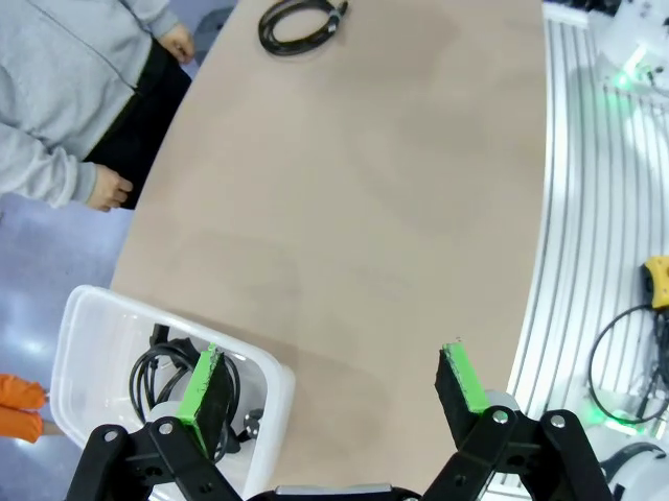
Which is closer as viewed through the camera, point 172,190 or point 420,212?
point 420,212

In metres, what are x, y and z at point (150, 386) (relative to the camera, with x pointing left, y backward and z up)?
(0.249, -0.454, -0.175)

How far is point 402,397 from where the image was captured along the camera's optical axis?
1.354 ft

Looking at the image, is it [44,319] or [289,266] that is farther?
[44,319]

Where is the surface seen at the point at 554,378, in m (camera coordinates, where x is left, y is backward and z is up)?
(-0.344, -0.498, -0.187)

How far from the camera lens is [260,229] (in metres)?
0.51

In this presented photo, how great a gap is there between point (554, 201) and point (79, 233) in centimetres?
221.6

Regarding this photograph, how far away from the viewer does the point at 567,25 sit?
2.040 feet

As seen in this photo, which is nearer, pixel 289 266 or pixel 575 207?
pixel 289 266

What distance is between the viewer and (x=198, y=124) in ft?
1.91

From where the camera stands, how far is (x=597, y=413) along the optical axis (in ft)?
1.48

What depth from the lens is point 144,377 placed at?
1.450 ft

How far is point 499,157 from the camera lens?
0.45 metres

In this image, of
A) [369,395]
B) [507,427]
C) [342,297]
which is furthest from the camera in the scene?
[342,297]

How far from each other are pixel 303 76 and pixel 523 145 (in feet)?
1.14

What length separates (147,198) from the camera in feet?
1.88

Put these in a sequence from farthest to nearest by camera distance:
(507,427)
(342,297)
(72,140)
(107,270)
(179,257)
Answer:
(107,270)
(72,140)
(179,257)
(342,297)
(507,427)

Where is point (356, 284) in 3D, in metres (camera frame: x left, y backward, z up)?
(-0.029, -0.457, -0.032)

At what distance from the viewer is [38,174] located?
53.5 centimetres

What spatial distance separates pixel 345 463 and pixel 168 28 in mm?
917

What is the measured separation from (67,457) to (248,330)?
2.08 meters

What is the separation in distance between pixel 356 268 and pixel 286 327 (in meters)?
0.11

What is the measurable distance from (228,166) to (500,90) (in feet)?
1.37
